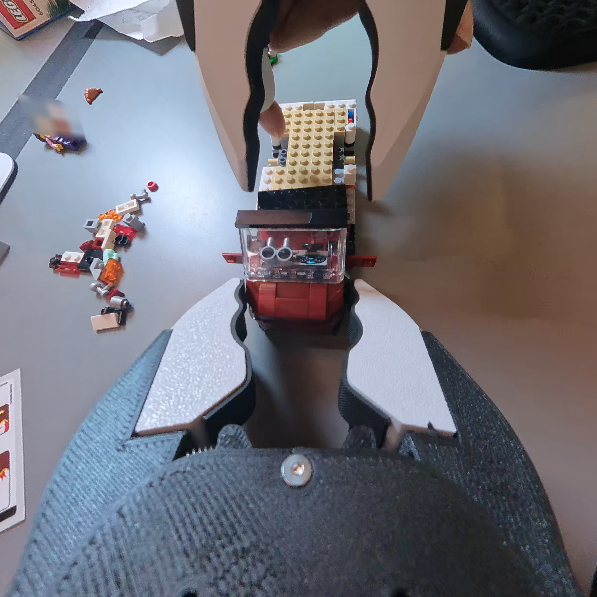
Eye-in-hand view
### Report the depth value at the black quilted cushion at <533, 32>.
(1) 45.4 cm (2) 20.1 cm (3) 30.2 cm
(2) 20.1 cm

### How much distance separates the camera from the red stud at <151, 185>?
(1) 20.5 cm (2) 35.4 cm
(1) 20.5 cm

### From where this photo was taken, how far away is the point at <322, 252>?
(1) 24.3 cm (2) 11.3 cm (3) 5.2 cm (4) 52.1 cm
(2) 11.3 cm

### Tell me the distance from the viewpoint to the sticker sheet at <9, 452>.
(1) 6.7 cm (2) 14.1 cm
(2) 14.1 cm

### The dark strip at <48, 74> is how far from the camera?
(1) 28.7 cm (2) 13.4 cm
(1) 28.7 cm

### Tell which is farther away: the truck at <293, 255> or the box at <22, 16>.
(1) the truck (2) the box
(2) the box

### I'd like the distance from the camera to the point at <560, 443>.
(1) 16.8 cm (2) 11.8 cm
(2) 11.8 cm

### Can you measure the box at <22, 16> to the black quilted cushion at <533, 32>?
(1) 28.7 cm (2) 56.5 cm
(2) 56.5 cm

